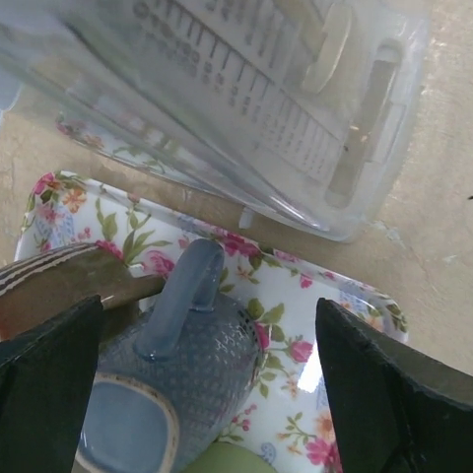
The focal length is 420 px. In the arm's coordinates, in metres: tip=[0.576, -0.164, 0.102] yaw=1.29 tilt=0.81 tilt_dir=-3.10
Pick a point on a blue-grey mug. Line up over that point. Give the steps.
Blue-grey mug: at (177, 365)
Where the gripper would land: (261, 275)
Gap right in the image ~ -0.014 m
Gap up in the image ~ -0.024 m
Image right, in the arm's axes = (cos(yaw), sin(yaw)) = (cos(1.29), sin(1.29)) = (0.277, 0.961)
Image up, in the arm's axes = (-sin(yaw), cos(yaw)) = (-0.961, 0.277)
Move = gap right * image right + gap up * image up = -0.014 * (0.277, 0.961) + (-0.024) * (-0.961, 0.277) = (0.019, -0.020) m
Goal = tip + move = (0.576, -0.164) + (0.019, -0.020) = (0.595, -0.184) m
Distance to move = sqrt(0.019**2 + (-0.020)**2) = 0.028 m
Lined up already (within 0.02 m)? 0.028 >= 0.02, so no
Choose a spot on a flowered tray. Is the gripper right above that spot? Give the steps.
Flowered tray: at (82, 211)
Where the gripper would land: (261, 275)
Gap right in the image ~ -0.105 m
Gap up in the image ~ 0.032 m
Image right, in the arm's axes = (cos(yaw), sin(yaw)) = (cos(1.29), sin(1.29)) = (0.277, 0.961)
Image up, in the arm's axes = (-sin(yaw), cos(yaw)) = (-0.961, 0.277)
Move = gap right * image right + gap up * image up = -0.105 * (0.277, 0.961) + 0.032 * (-0.961, 0.277) = (-0.060, -0.092) m
Goal = tip + move = (0.576, -0.164) + (-0.060, -0.092) = (0.516, -0.256) m
Distance to move = sqrt((-0.060)**2 + (-0.092)**2) = 0.110 m
Lined up (within 0.02 m)? 0.110 >= 0.02, so no
